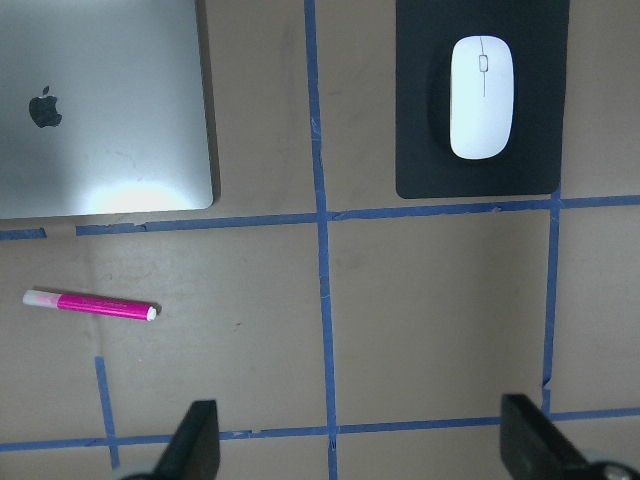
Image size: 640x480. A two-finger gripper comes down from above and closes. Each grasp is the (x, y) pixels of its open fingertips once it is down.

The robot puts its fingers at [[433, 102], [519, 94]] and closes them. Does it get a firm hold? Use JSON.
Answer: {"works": true}

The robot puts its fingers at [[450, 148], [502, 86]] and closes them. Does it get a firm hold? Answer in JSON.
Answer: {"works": false, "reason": "too_narrow"}

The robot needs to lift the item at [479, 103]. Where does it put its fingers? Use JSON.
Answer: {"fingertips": [[435, 99], [517, 97]]}

